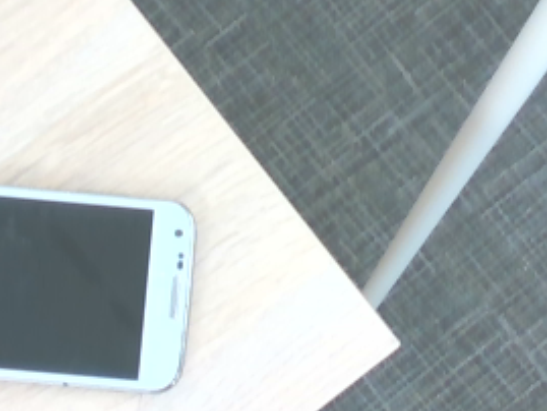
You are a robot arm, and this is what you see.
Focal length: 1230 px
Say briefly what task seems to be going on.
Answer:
No clear task; possibly picking up a phone
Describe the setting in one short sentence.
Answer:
A light wood-grain tabletop stands above a dark grey patterned floor.
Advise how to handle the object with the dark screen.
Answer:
Grip gently by the edges; avoid pressing the screen
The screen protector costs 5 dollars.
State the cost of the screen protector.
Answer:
5 dollars
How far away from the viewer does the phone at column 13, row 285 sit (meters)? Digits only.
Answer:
0.43
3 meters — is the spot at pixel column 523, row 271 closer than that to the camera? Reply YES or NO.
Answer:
YES
